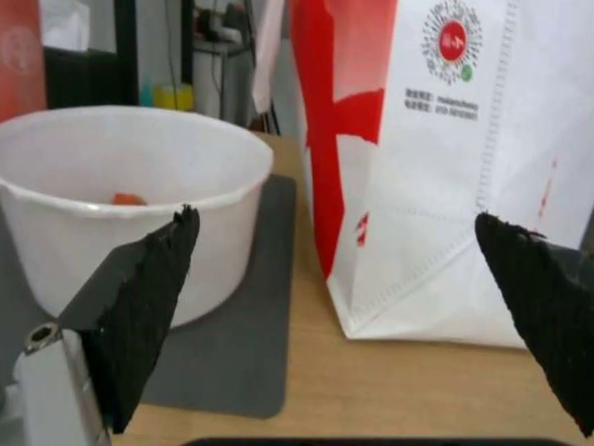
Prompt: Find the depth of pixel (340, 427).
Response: 23.1 cm

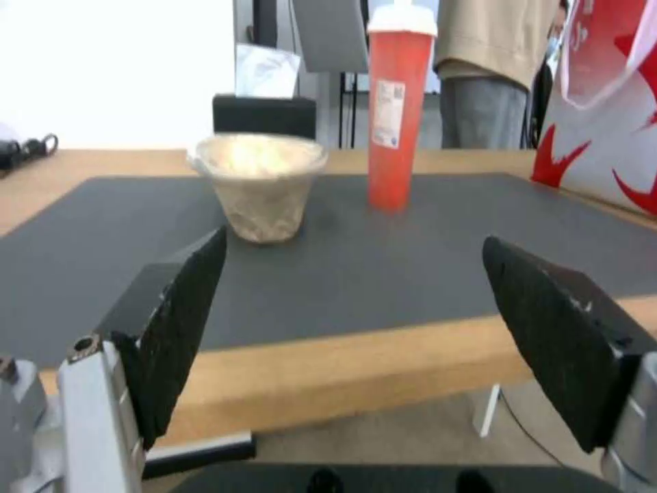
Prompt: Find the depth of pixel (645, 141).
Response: 46.2 cm

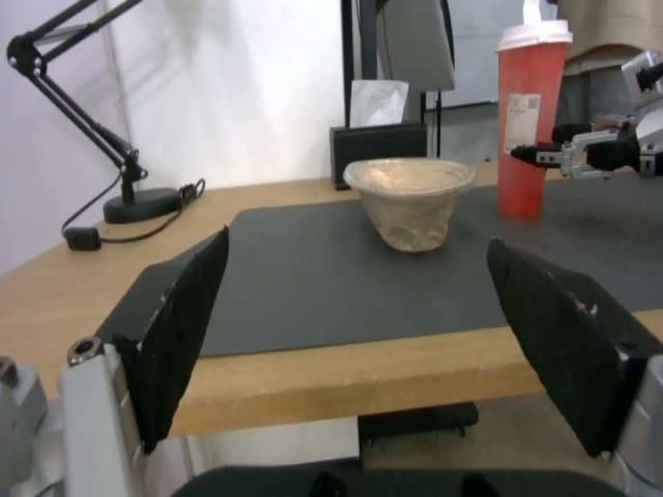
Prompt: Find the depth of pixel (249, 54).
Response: 79.4 cm

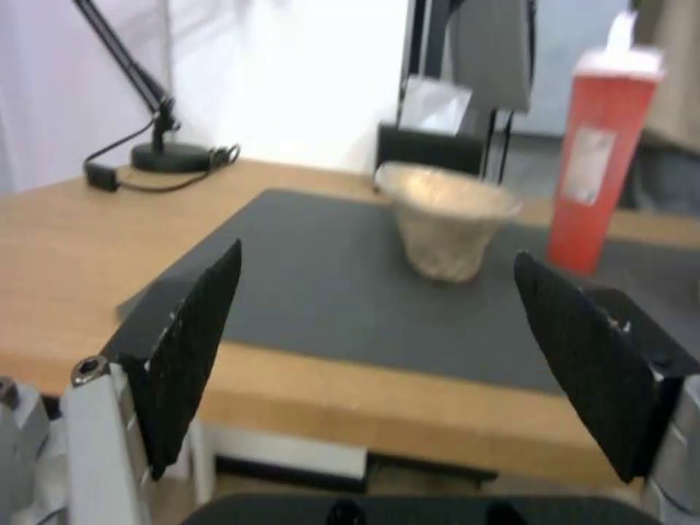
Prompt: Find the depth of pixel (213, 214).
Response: 48.3 cm

